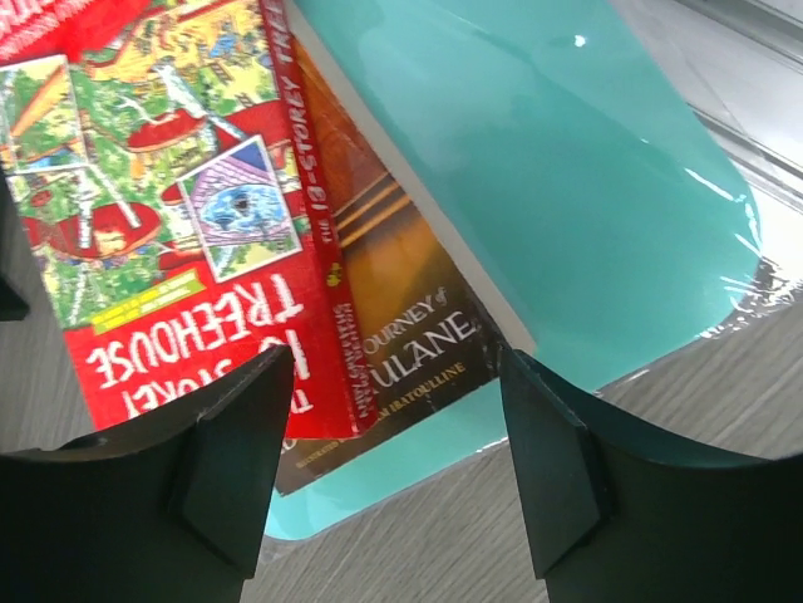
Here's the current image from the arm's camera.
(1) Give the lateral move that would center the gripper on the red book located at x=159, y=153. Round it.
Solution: Left 3 inches.
